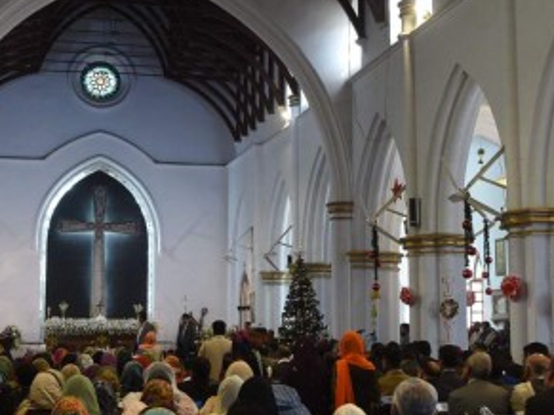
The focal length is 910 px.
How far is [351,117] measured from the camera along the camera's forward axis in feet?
67.3

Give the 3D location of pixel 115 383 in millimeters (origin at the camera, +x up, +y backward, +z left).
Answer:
(-1588, -8056, 1458)

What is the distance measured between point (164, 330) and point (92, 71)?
9.09 metres

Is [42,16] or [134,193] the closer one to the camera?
[42,16]

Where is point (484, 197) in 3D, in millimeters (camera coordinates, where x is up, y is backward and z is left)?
(277, -25300, -5674)

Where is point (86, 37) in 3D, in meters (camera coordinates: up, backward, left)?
(5.63, -29.86, 6.30)

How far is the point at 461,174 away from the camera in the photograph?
16500 mm

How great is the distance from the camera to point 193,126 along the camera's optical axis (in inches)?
1233

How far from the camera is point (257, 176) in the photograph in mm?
28191

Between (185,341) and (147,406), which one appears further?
(185,341)

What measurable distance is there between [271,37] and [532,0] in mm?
8310

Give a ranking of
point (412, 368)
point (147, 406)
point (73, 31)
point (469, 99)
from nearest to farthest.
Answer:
point (147, 406) → point (412, 368) → point (469, 99) → point (73, 31)

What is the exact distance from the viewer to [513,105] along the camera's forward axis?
13707mm

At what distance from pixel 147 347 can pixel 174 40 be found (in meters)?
15.8

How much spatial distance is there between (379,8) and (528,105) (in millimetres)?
6641

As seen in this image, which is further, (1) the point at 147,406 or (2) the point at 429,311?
(2) the point at 429,311

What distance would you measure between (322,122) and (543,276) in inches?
336

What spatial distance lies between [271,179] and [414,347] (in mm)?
15870

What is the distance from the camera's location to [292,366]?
8.96 m

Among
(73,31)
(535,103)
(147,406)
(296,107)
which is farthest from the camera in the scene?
(73,31)

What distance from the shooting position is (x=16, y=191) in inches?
1152

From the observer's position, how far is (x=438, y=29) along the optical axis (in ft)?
52.7

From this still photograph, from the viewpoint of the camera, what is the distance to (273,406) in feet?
18.7
